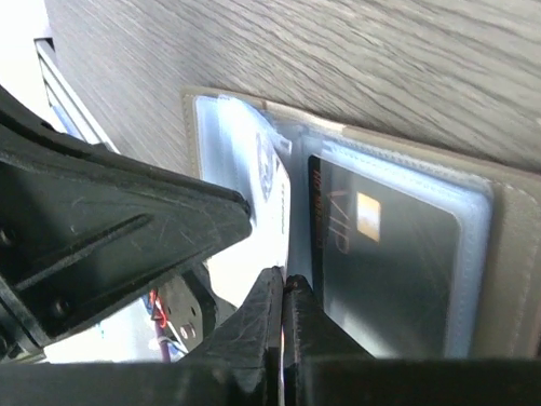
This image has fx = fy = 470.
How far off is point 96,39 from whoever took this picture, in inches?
~12.5 inches.
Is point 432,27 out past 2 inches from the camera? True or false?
True.
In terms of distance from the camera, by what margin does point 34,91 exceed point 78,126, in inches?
~3.5 inches.
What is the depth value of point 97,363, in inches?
~1.4 inches.
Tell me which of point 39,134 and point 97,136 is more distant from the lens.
Point 97,136.
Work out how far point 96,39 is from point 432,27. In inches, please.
~10.8 inches.
